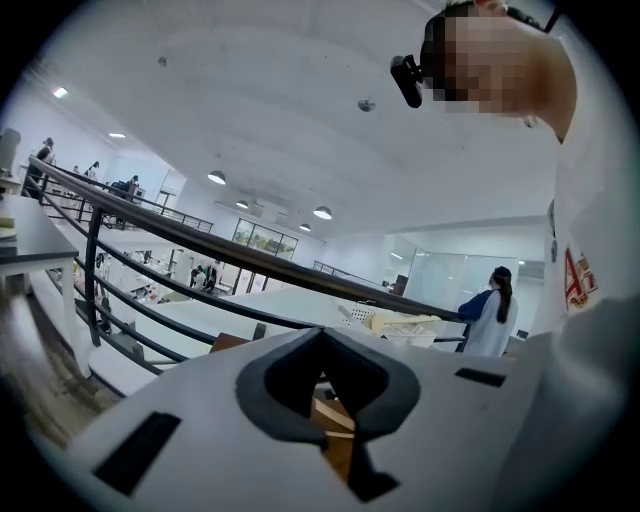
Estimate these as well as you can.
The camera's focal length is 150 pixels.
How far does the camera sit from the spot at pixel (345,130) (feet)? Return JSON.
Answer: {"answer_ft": 8}
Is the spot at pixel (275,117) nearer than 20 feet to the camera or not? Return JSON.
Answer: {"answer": true}
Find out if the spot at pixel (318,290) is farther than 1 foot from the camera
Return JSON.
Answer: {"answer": true}
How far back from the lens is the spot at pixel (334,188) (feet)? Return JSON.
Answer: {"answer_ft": 16}
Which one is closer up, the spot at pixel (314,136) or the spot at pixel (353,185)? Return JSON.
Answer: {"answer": "spot at pixel (314,136)"}
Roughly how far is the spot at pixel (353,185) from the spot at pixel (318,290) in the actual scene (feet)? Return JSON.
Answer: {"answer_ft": 15}
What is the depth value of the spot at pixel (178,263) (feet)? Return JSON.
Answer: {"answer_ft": 18}
